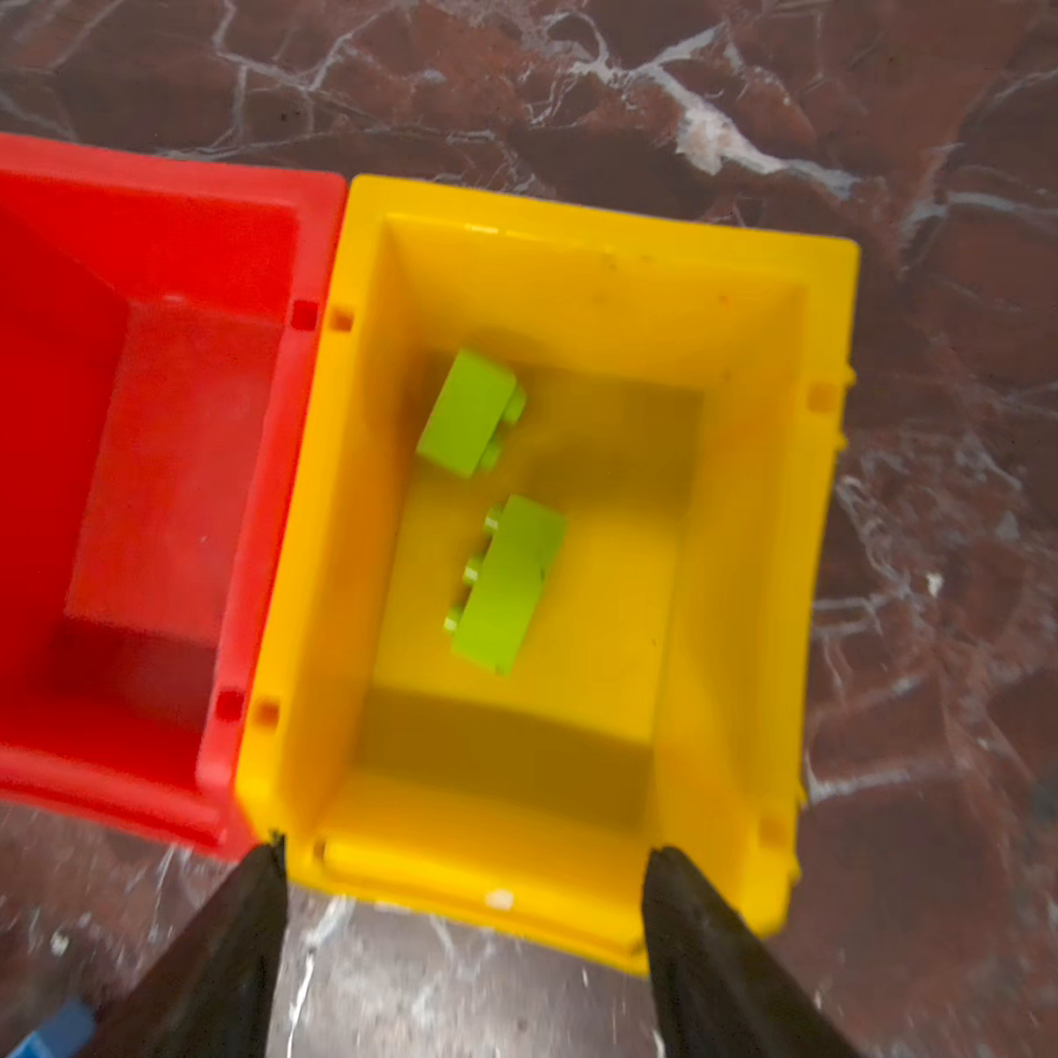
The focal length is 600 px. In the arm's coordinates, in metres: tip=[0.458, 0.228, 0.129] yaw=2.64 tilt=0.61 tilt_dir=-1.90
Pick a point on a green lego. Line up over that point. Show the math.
Green lego: at (505, 575)
Spot straight below the gripper: (490, 734)
Gap right in the image ≈ 0.007 m
Gap up in the image ≈ 0.049 m
Image right, in the arm's axes = (cos(yaw), sin(yaw)) = (cos(2.64), sin(2.64)) = (-0.877, 0.481)
Image up, in the arm's axes = (-sin(yaw), cos(yaw)) = (-0.481, -0.877)
Move = gap right * image right + gap up * image up = 0.007 * (-0.877, 0.481) + 0.049 * (-0.481, -0.877) = (-0.030, -0.040) m
Goal = tip + move = (0.458, 0.228) + (-0.030, -0.040) = (0.428, 0.188) m
Length of the move = sqrt((-0.030)^2 + (-0.040)^2) = 0.050 m
Lined up before moving (within 0.02 m)? 0.050 >= 0.02, so no
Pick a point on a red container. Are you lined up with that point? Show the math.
Red container: at (52, 553)
Spot straight below the gripper: (490, 734)
Gap right in the image ≈ -0.156 m
Gap up in the image ≈ 0.060 m
Image right, in the arm's axes = (cos(yaw), sin(yaw)) = (cos(2.64), sin(2.64)) = (-0.877, 0.481)
Image up, in the arm's axes = (-sin(yaw), cos(yaw)) = (-0.481, -0.877)
Move = gap right * image right + gap up * image up = -0.156 * (-0.877, 0.481) + 0.060 * (-0.481, -0.877) = (0.108, -0.128) m
Goal = tip + move = (0.458, 0.228) + (0.108, -0.128) = (0.566, 0.100) m
Length of the move = sqrt(0.108^2 + (-0.128)^2) = 0.167 m
Lined up (within 0.02 m)? 0.167 >= 0.02, so no
